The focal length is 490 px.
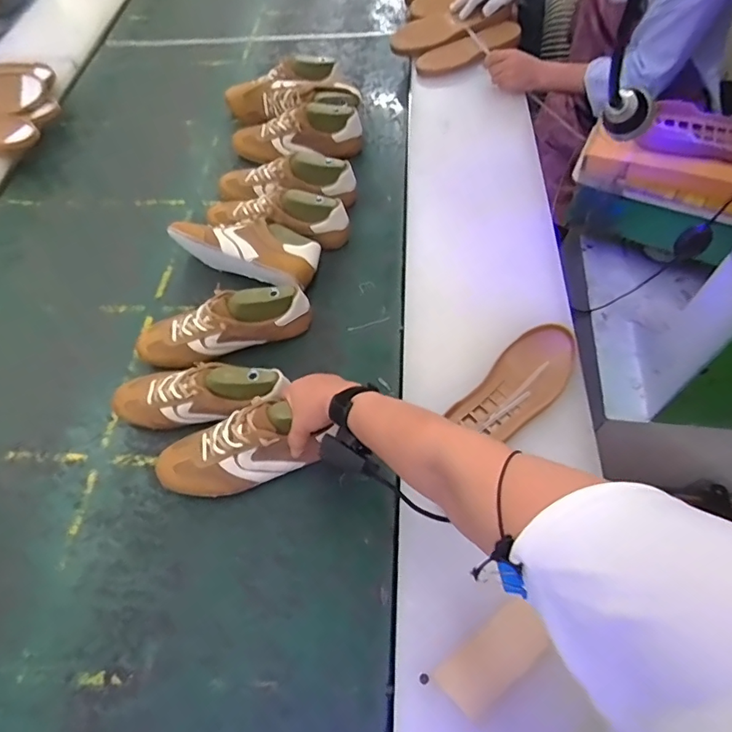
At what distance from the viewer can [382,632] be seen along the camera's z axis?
1.855ft

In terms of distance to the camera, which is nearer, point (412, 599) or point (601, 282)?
point (412, 599)

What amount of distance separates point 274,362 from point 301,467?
0.200 m

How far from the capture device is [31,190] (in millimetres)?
1044

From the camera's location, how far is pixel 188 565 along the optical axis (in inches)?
24.79

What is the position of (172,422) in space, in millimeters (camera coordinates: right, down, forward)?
(-282, 83, 710)

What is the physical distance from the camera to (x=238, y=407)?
67.6cm

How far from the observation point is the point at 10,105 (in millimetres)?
1088

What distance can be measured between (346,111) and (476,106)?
0.909ft

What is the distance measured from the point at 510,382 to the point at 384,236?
40.0 cm

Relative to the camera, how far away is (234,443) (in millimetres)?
633

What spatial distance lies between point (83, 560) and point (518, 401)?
60.3 cm

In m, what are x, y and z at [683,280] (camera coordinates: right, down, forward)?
(0.549, -0.147, 0.840)

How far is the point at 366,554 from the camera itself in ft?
1.979

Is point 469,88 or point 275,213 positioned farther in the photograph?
point 469,88

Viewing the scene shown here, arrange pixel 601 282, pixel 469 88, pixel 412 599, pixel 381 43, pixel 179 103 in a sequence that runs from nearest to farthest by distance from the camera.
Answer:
pixel 412 599, pixel 601 282, pixel 469 88, pixel 179 103, pixel 381 43

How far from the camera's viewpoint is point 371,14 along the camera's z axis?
143.4 cm

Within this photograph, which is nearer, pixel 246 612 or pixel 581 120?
pixel 246 612

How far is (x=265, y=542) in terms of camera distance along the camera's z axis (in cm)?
63.6

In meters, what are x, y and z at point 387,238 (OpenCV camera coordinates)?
(0.041, -0.236, 0.903)

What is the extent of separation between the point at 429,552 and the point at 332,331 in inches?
16.07

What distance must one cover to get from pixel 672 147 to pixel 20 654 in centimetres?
112.0

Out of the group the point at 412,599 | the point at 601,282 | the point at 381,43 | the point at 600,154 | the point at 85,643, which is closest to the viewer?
the point at 412,599
